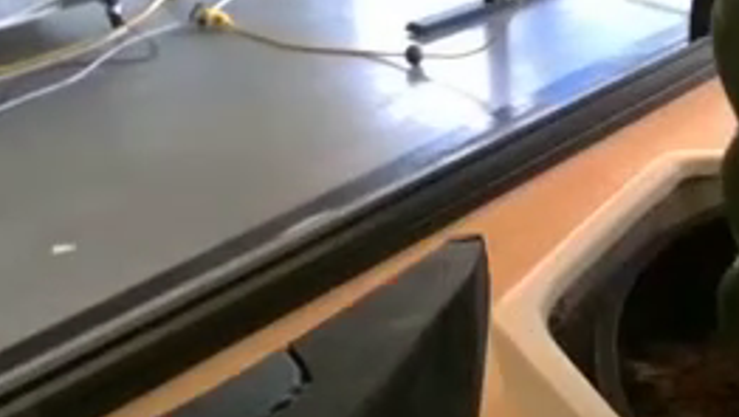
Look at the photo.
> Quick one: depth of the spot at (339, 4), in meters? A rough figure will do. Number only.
3.4
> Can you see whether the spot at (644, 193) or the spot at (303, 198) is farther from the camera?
spot at (303, 198)
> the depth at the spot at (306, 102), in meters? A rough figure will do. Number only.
2.7
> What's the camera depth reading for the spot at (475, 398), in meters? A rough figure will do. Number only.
0.1
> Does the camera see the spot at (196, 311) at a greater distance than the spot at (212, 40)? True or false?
false
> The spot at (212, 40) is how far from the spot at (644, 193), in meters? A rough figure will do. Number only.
3.1
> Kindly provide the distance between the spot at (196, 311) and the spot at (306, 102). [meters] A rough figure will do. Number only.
2.3
